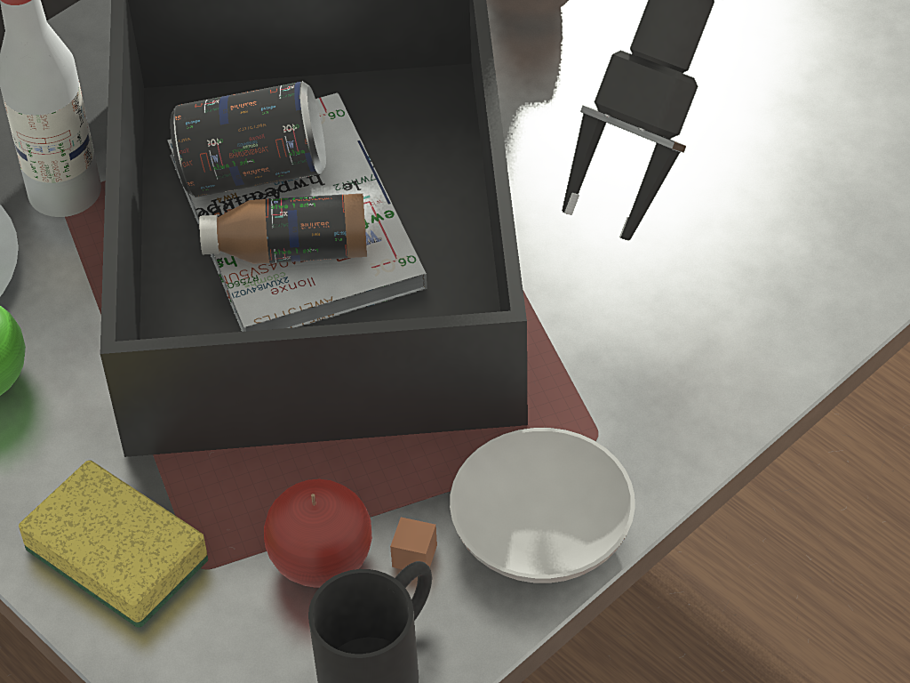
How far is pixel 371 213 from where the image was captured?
1.80 metres

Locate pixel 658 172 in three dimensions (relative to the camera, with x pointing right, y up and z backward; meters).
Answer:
(0.146, 0.121, -1.622)

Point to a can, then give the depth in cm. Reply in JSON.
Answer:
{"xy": [248, 140], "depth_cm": 175.4}

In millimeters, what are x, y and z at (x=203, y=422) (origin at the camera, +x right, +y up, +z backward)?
(-183, -59, -1652)

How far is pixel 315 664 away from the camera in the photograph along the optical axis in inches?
59.52

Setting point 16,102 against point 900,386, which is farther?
point 900,386

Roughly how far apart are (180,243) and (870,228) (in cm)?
55.0

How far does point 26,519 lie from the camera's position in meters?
1.60

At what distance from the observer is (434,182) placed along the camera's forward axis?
1.84 m

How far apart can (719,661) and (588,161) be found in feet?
2.58

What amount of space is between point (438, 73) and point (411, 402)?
0.39m

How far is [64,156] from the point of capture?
1784 millimetres

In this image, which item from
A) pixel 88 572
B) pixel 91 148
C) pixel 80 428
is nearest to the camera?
pixel 88 572

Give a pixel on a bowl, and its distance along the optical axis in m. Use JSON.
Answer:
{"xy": [542, 504], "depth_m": 1.632}

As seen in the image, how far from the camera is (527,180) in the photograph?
184.5 cm

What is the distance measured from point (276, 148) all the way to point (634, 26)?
37.8cm

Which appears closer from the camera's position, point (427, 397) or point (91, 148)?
point (427, 397)

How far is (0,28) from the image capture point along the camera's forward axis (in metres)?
2.09

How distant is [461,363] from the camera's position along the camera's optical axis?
5.321 feet
